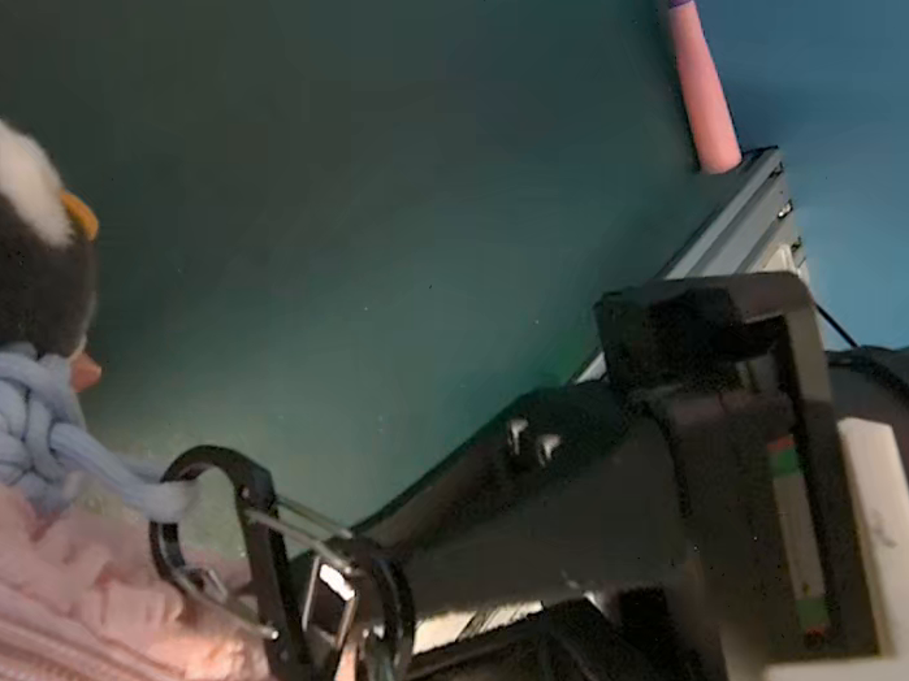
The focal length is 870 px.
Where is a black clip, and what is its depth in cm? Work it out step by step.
Position in the image: (351, 569)
Opposite edges: (236, 620), (331, 519)
Apparent span = √((331 − 236)² + (620 − 519)²) = 139 px
Real span ≈ 2.3 cm
Distance = focal length × real span / apparent span = 870 × 2.3 / 139 = 14.4 cm
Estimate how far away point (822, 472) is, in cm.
13.3
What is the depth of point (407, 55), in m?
0.38
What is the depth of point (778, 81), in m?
0.63
